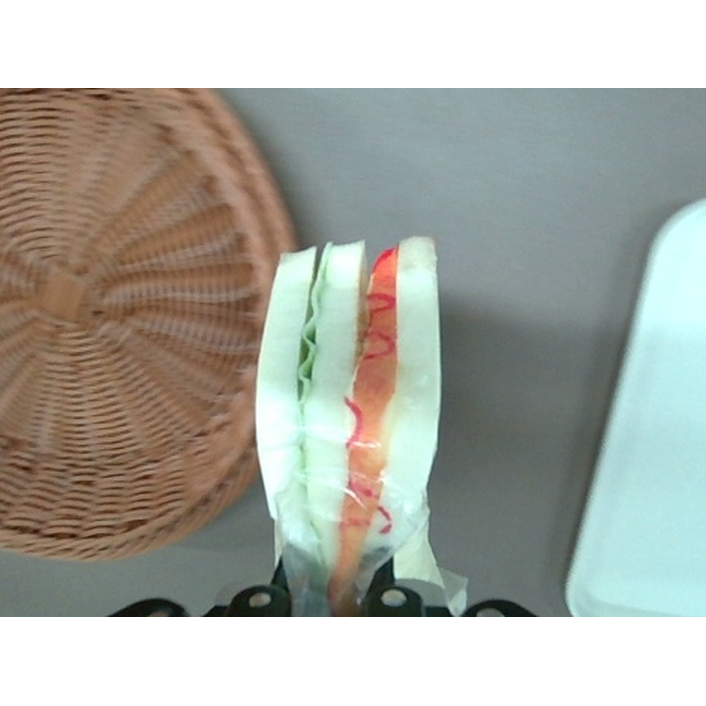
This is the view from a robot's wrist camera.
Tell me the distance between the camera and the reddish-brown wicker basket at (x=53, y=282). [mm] 346
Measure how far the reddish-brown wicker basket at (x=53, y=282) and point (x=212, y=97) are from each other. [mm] 155
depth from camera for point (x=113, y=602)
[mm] 409
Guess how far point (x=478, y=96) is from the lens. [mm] 301
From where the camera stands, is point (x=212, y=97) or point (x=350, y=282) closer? point (x=350, y=282)
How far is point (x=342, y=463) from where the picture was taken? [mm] 134
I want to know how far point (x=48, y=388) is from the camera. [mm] 363
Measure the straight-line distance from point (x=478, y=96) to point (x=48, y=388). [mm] 301
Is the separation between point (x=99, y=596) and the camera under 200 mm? no
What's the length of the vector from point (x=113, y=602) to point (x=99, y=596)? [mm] 10
